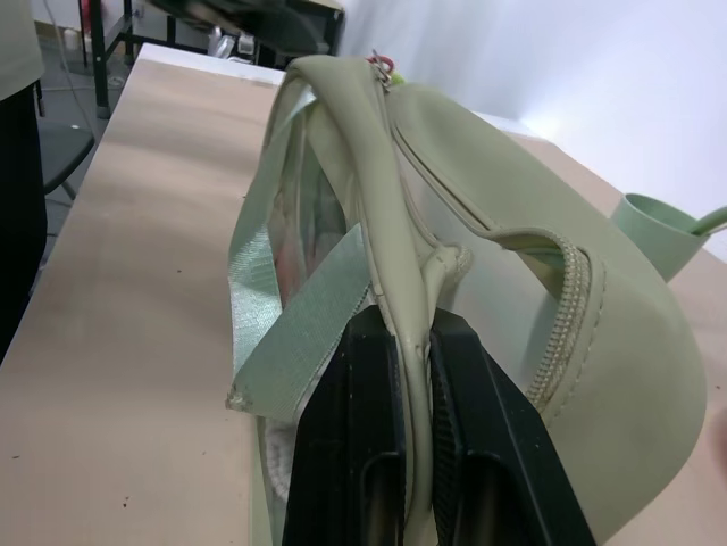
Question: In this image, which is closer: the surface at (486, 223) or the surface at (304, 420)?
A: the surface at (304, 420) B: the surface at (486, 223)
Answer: A: the surface at (304, 420)

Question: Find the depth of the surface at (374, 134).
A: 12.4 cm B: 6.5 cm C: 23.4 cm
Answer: A: 12.4 cm

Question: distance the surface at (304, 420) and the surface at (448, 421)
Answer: 2.1 cm.

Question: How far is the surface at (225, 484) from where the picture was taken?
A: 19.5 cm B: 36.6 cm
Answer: A: 19.5 cm

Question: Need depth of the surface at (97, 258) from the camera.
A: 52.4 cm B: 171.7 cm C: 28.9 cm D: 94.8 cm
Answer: C: 28.9 cm

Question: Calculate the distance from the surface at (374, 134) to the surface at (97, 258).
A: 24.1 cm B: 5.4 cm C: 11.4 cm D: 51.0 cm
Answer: A: 24.1 cm

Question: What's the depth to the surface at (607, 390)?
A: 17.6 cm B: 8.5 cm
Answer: B: 8.5 cm

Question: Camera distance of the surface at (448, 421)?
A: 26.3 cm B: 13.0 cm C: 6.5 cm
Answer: C: 6.5 cm

